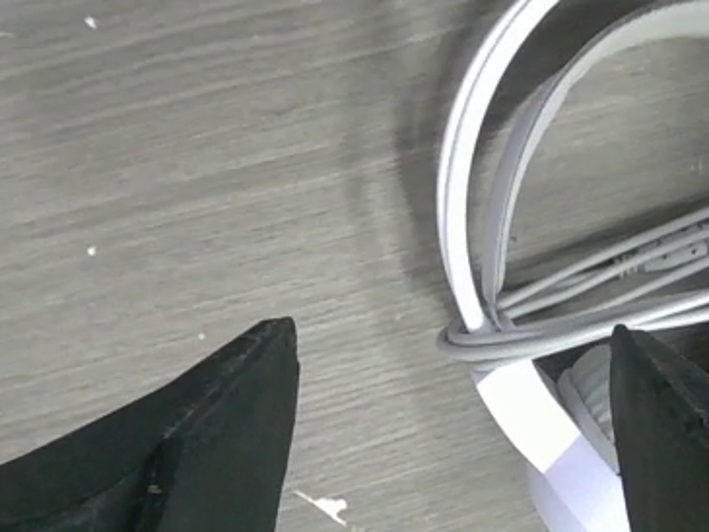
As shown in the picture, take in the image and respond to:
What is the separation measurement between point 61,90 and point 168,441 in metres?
0.205

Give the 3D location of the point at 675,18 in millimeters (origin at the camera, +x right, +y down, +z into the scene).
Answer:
(95, -74, 238)

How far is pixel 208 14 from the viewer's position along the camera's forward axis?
267mm

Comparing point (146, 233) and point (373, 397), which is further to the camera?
point (373, 397)

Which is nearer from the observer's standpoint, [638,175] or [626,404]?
[626,404]

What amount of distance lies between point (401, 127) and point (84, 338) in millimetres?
128

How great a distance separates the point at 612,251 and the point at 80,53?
0.185 metres

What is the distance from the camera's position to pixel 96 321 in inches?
11.60

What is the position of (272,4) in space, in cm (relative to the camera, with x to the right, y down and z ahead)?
(-2.5, -8.2, 26.6)

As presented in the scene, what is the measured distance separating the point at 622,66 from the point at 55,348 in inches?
8.45

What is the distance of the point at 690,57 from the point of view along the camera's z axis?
0.277 metres

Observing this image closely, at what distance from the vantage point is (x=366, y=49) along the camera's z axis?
0.272 m

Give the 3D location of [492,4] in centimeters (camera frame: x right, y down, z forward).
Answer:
(4.5, -8.6, 26.9)

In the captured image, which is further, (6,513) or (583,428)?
(583,428)

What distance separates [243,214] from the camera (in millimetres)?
286

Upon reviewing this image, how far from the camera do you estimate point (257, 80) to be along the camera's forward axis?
0.897ft

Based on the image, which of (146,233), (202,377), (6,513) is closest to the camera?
(6,513)

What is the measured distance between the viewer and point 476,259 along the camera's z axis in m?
0.283

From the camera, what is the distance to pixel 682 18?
0.782 ft

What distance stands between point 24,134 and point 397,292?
0.426 feet

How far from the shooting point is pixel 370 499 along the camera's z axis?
0.323 metres

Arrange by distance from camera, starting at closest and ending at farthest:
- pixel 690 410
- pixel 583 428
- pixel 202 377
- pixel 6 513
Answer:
1. pixel 6 513
2. pixel 690 410
3. pixel 202 377
4. pixel 583 428
